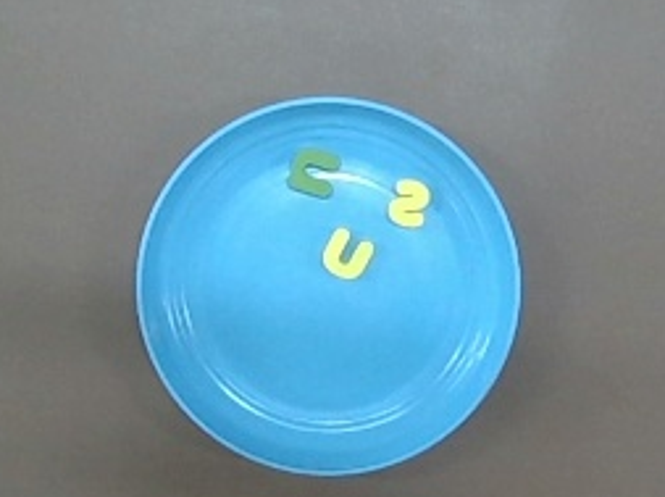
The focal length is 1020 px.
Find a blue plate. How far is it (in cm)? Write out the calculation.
Location: (327, 264)
Opposite edges: (137, 286), (519, 286)
Span in pixels = 519 - 137 = 382 px
Real span ~ 19.7 cm
Depth = focal length * real span / span in pixels = 1020 * 19.7 / 382 = 52.6 cm
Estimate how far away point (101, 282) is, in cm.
55.1
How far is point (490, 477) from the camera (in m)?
0.569
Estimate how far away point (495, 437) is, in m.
0.565
